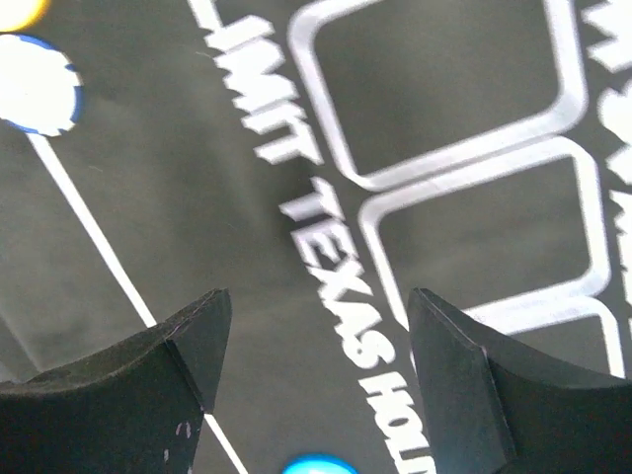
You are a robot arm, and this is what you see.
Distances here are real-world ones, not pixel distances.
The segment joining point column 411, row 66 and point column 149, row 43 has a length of 0.104 metres.
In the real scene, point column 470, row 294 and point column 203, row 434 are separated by 0.176 metres, point to point.
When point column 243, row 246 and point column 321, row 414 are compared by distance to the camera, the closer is point column 243, row 246.
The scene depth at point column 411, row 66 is 0.164 metres.
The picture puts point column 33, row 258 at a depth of 0.218 metres.
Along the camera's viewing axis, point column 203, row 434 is 0.256 metres out.
